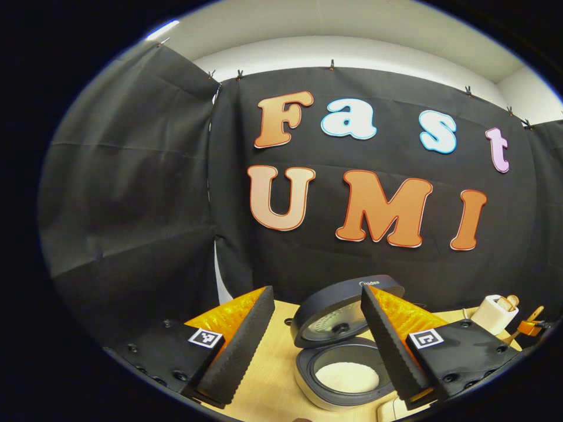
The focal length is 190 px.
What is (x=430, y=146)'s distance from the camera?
0.547 metres

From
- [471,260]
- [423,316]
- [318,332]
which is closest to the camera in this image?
[423,316]

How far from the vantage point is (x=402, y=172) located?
61.0 centimetres

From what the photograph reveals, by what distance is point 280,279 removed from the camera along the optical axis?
36.14 inches

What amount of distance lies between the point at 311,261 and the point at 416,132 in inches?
31.54

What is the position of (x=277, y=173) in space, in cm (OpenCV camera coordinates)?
(-2.3, -19.0, 81.8)

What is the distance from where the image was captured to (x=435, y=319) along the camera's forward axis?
6.3 cm

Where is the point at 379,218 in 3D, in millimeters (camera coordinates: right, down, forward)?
(380, 32, 657)

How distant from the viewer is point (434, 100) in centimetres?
49.8

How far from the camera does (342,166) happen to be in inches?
27.52

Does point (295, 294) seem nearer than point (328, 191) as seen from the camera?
No

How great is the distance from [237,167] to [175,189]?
1.136 ft

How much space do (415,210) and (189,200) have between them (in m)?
0.999

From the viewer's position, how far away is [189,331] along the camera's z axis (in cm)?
7.1

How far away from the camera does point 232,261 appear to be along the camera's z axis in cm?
103.0

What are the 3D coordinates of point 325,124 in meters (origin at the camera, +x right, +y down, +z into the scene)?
(0.175, -0.425, 0.712)

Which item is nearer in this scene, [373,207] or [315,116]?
[373,207]

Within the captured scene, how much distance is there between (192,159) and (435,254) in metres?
1.233

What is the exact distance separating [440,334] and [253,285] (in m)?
1.149

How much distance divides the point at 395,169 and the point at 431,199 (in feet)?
0.692

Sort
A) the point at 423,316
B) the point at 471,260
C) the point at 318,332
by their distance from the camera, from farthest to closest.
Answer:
the point at 471,260 → the point at 318,332 → the point at 423,316

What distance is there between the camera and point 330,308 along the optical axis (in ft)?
0.796

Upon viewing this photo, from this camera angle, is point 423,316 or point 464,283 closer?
point 423,316
